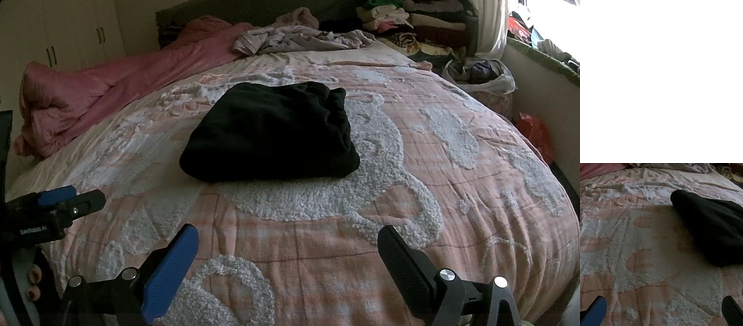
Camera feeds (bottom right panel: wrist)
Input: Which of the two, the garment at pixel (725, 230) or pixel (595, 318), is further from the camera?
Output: It would be the garment at pixel (725, 230).
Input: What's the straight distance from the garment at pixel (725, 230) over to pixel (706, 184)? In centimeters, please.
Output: Just about 59 centimeters.
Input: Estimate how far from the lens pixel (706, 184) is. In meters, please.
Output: Close to 0.70 meters.
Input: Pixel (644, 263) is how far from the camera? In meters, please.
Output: Around 0.22 meters.
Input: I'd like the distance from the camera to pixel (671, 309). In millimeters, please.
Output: Approximately 165 millimeters.
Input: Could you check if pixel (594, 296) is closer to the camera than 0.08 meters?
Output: Nope
